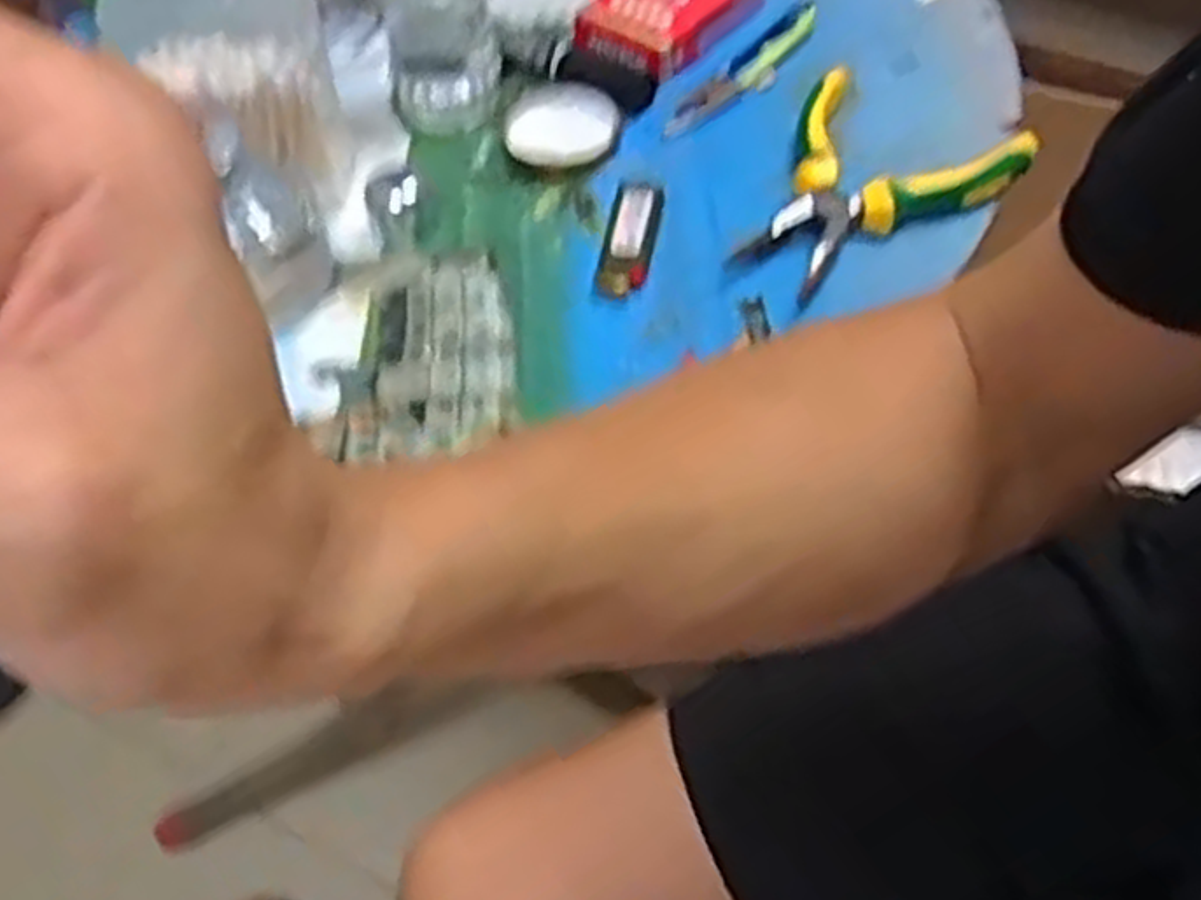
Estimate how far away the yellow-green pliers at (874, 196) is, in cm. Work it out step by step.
Edge pixels: (841, 65), (739, 268)
True size across the view ≈ 9.8 cm
Size in pixels = √((841 - 739)² + (268 - 65)²) = 227 px
Focal length ≈ 1250 px
Distance from the camera = focal length · true size / size in pixels = 1250 · 9.8 / 227 = 54.0 cm
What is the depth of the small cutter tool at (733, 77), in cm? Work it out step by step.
Edge pixels: (666, 136), (816, 11)
True size across the view ≈ 9.5 cm
Size in pixels = √((816 - 666)² + (136 - 11)²) = 195 px
Distance from the camera = focal length · true size / size in pixels = 1250 · 9.5 / 195 = 60.9 cm
